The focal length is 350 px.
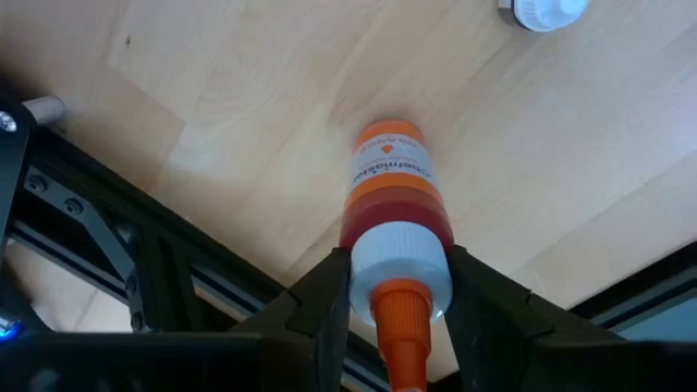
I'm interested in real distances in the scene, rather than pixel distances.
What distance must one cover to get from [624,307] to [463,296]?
0.561ft

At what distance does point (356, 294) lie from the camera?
0.091m

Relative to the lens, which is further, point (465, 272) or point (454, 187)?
point (454, 187)

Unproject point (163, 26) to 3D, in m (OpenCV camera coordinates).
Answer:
(-0.083, -0.076, 0.153)

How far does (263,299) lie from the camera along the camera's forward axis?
7.82 inches

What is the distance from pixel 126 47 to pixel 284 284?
147mm

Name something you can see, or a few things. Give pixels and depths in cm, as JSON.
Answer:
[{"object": "orange-capped bottle", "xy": [389, 186], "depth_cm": 10.8}]

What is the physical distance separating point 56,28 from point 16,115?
1.70 inches

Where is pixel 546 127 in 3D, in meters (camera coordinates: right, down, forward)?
(0.086, -0.032, 0.156)

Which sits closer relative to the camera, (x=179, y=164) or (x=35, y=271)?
(x=179, y=164)

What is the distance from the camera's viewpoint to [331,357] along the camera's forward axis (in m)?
0.075

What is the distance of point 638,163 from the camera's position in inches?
6.23

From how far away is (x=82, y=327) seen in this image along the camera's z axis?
23.7cm

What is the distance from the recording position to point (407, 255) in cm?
8.6

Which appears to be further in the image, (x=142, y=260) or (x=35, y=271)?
(x=35, y=271)

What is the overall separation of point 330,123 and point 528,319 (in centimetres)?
12.6

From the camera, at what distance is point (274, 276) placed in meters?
0.212

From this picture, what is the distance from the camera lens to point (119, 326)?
230 millimetres
